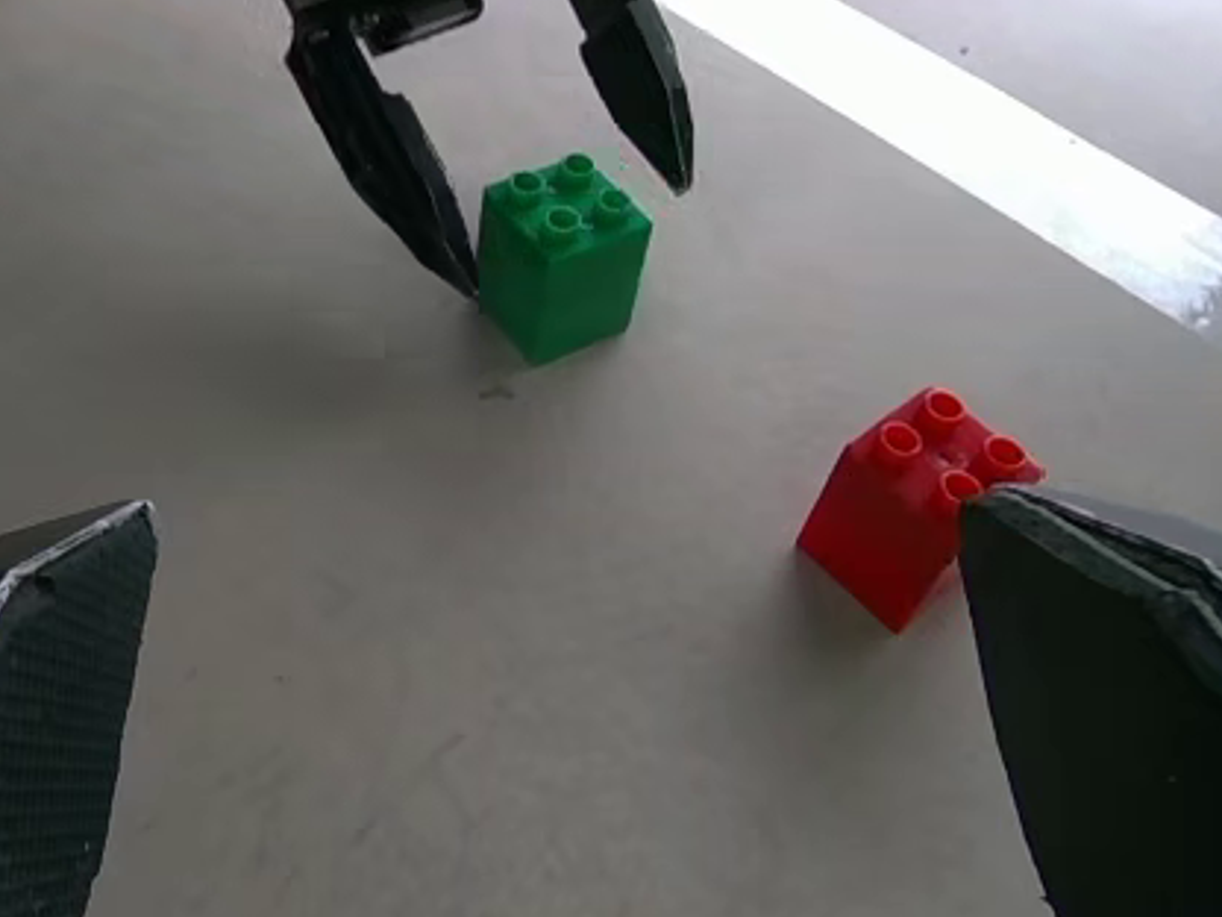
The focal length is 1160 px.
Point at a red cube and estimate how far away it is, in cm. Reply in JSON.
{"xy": [915, 504], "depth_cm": 22.9}
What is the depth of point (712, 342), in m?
0.30
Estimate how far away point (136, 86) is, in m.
0.35
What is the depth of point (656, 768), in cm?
22.4
